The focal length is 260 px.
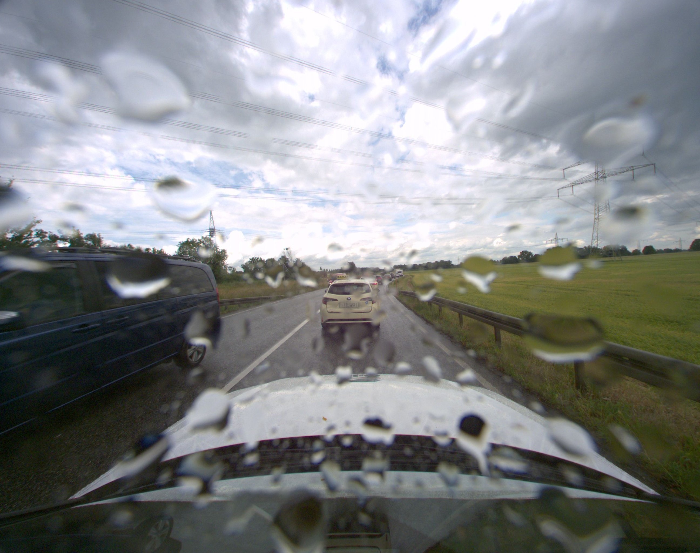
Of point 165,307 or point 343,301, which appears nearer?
point 165,307

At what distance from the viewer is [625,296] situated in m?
17.4

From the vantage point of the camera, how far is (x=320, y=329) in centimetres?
733

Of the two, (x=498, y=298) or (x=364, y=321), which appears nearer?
(x=364, y=321)

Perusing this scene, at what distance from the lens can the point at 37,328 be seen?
2.48 m

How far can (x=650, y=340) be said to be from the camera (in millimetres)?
7553

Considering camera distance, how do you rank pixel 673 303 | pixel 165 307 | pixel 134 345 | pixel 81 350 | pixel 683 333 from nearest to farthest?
1. pixel 81 350
2. pixel 134 345
3. pixel 165 307
4. pixel 683 333
5. pixel 673 303

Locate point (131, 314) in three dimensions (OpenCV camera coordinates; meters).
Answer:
(-2.86, 0.50, 3.36)

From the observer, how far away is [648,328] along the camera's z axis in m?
9.44

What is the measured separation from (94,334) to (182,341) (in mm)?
1418

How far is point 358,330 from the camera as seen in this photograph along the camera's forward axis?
6.95m

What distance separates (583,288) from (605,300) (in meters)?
9.00

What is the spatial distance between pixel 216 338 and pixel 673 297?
2443 centimetres

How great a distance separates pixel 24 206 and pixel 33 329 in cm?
1538

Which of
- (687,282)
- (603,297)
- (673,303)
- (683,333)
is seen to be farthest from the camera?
(687,282)

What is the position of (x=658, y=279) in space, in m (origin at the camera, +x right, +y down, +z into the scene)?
(31.92, 0.50, 27.56)

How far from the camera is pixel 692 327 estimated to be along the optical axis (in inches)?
371

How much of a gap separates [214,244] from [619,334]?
76.0 meters

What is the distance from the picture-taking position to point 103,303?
120 inches

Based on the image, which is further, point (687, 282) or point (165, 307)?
point (687, 282)

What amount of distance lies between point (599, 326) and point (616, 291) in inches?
601

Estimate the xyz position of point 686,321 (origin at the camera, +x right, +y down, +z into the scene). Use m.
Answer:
(12.60, 1.76, 9.96)

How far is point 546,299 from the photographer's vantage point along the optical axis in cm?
1802
